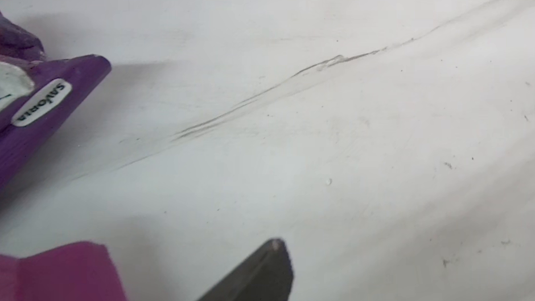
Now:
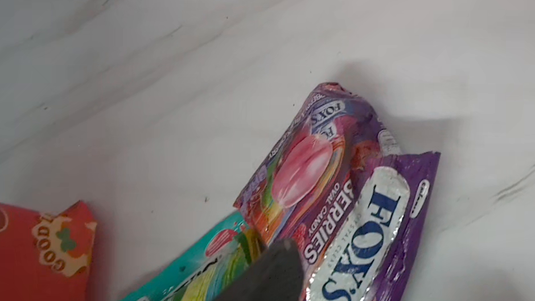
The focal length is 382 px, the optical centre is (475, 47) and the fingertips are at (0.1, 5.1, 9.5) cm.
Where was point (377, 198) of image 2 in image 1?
out of view
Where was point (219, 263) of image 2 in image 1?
out of view
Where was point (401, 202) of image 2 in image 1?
[7, 100]
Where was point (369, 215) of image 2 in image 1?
out of view
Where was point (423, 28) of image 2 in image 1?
out of view
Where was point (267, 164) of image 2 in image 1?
out of view
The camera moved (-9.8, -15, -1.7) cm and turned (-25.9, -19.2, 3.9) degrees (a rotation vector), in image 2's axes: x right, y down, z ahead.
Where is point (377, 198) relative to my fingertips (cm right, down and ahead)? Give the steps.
In image 1: out of view, so can't triangulate
Depth by eye: about 24.3 cm
Right of the camera: about -6.2 cm
Down from the camera: about 9.0 cm
Offset = (right, down, depth) - fingertips = (-6.2, 9.0, 24.3) - (0.1, 5.1, 9.5) = (-6.3, 3.9, 14.8) cm
Between the fingers? no
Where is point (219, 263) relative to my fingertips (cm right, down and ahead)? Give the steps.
In image 1: out of view, so can't triangulate
Depth by eye: about 26.5 cm
Right of the camera: about -17.8 cm
Down from the camera: about 14.0 cm
Offset = (right, down, depth) - fingertips = (-17.8, 14.0, 26.5) - (0.1, 5.1, 9.5) = (-17.9, 8.9, 17.0) cm
Between the fingers? no
